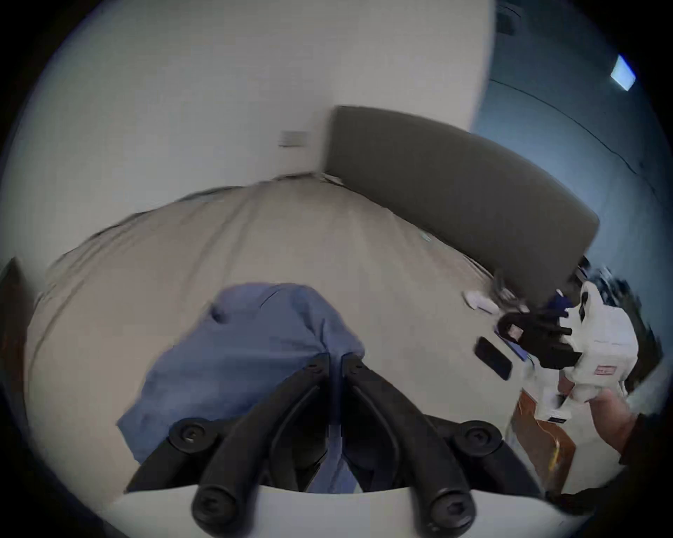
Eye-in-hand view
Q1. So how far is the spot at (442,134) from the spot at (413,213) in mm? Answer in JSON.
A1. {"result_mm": 393}

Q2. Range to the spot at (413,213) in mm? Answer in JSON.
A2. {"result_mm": 875}

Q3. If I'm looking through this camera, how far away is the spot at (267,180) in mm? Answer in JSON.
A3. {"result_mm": 1083}

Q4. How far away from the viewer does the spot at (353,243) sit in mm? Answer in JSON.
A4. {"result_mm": 693}

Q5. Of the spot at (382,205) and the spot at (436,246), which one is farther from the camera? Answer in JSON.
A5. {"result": "spot at (382,205)"}

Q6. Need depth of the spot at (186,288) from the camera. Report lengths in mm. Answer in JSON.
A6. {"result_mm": 430}

